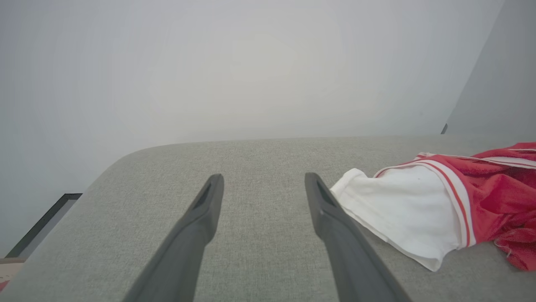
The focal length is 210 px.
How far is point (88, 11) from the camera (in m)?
0.450
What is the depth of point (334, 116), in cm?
61.6
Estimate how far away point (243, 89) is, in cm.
56.5
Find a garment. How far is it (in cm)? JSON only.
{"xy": [440, 204], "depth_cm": 19.4}
